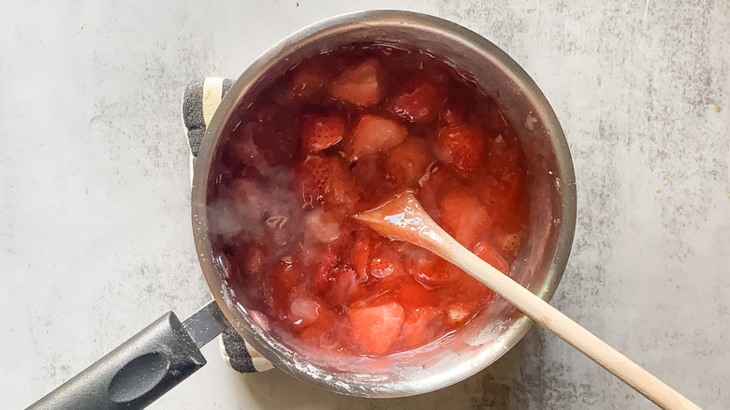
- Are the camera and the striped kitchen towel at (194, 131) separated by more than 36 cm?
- yes
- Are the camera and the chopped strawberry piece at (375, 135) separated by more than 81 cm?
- no
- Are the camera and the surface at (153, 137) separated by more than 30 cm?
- yes
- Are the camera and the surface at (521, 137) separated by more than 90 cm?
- no
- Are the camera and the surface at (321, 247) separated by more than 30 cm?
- yes
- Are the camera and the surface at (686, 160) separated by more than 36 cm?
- yes
